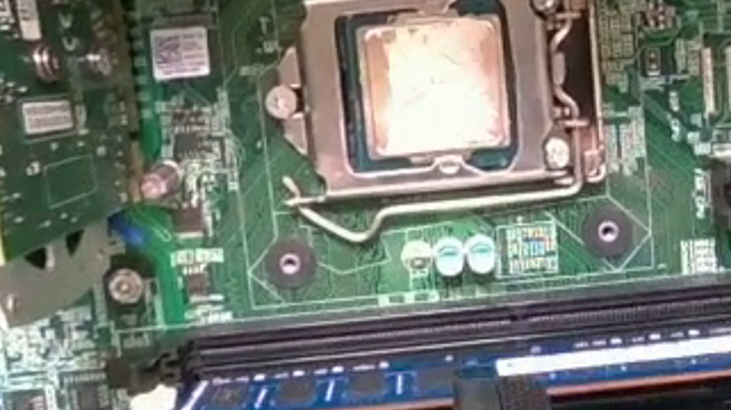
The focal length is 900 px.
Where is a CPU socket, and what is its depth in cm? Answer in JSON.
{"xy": [442, 87], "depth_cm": 20.4}
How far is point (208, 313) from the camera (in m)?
0.213
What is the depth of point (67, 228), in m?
0.164
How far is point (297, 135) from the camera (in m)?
0.207
